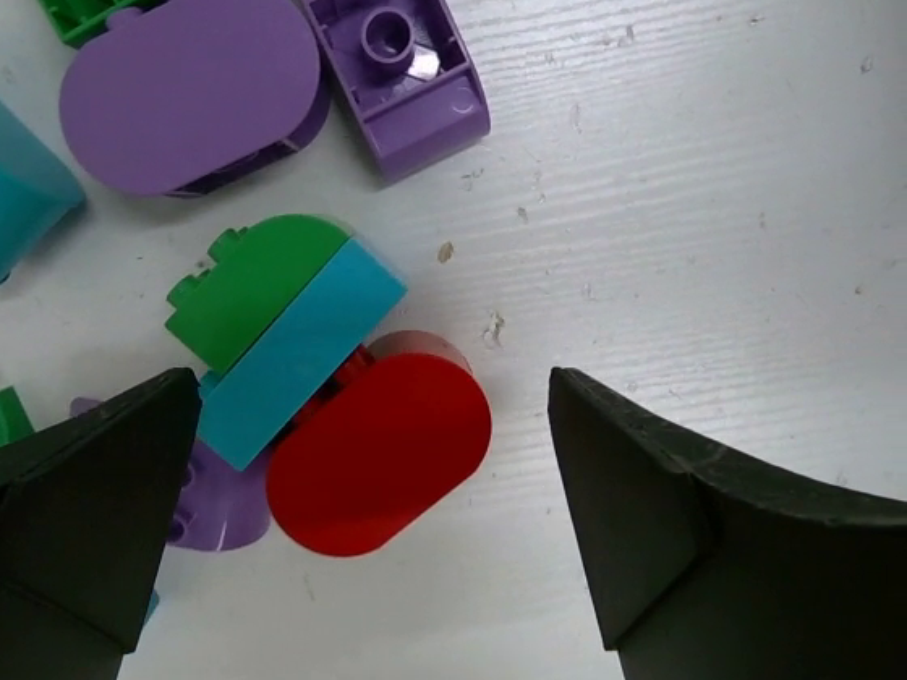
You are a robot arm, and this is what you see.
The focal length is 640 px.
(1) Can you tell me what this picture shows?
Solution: Colourful plastic toy building bricks in red, green, blue and purple lie on a pale, scuffed surface between two dark gripper fingers.
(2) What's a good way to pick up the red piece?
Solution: Grip it gently by its sides.
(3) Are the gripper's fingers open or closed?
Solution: Open
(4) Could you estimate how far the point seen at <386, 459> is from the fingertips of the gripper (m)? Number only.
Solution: 0.024
